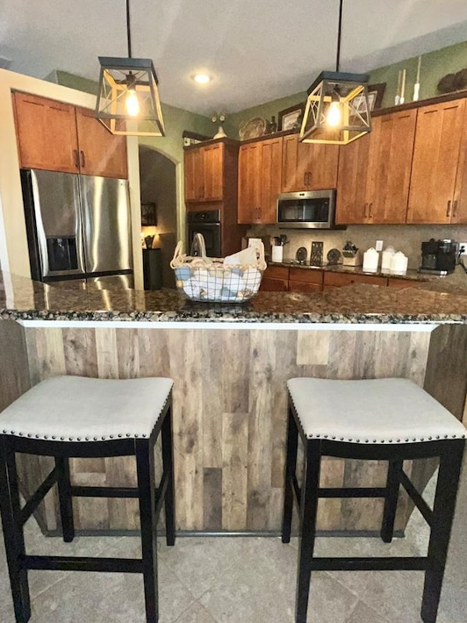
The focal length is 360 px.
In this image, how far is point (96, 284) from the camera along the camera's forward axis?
12.7 ft

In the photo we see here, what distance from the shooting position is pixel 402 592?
1340mm

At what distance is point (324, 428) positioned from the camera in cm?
103

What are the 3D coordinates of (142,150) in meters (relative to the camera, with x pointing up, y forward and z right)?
(2.53, 5.55, -1.42)

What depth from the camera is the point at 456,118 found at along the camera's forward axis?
9.85ft

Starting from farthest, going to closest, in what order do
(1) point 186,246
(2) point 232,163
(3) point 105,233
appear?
(1) point 186,246
(2) point 232,163
(3) point 105,233

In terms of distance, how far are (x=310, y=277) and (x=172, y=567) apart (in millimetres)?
3138

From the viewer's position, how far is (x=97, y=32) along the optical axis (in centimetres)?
304

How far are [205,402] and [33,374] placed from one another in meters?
0.67

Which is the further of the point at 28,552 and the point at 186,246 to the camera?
the point at 186,246

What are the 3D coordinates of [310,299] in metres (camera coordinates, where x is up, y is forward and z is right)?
(0.05, 1.44, 0.31)

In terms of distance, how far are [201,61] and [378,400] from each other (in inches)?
149

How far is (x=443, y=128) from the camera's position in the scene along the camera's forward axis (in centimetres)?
308

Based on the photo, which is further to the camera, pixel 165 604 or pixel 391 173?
pixel 391 173

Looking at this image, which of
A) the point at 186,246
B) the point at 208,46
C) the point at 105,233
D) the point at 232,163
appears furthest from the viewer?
the point at 186,246

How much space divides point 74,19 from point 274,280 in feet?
10.2

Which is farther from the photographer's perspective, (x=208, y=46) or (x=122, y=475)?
(x=208, y=46)

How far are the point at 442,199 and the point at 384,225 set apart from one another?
2.26ft

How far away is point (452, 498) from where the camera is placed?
3.55 feet

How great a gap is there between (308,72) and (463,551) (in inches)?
167

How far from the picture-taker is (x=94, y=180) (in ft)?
12.2

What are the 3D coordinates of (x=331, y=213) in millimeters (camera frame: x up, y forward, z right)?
(1090, 3950, 1086)

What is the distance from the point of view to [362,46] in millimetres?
3252
